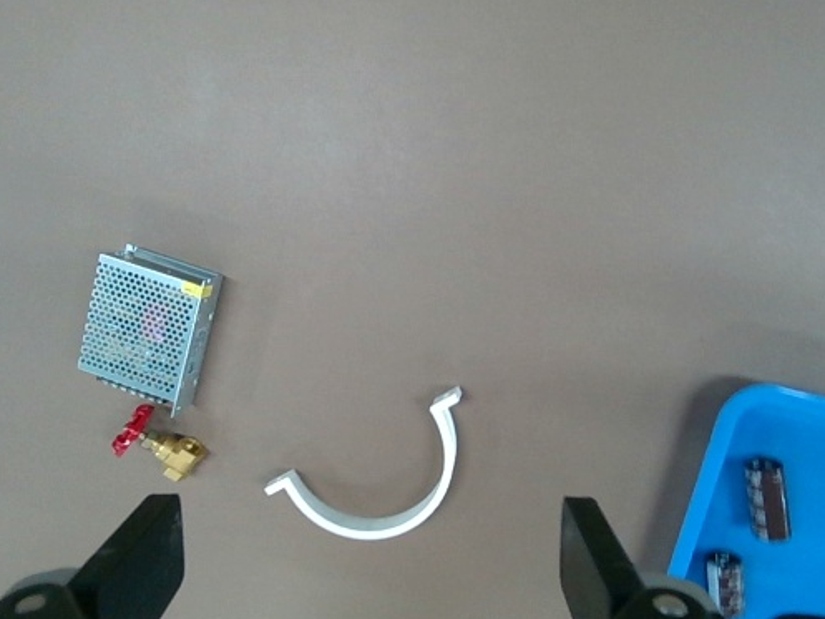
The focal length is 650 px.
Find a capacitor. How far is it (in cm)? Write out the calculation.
Position in the image: (766, 482)
Edges: (762, 456), (772, 540)
Apparent span = √((772 − 762)² + (540 − 456)²) = 85 px
Real span ≈ 6.7 cm
Depth = focal length × real span ÷ apparent span = 650 × 6.7 ÷ 85 = 51.2 cm
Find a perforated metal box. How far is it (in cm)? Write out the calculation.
Position in the image: (153, 302)
Edges: (131, 392), (163, 256)
Apparent span = √((163 − 131)² + (392 − 256)²) = 140 px
Real span ≈ 12.4 cm
Depth = focal length × real span ÷ apparent span = 650 × 12.4 ÷ 140 = 57.6 cm
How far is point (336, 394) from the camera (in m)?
0.582
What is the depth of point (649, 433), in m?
0.545
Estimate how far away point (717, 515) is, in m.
0.543
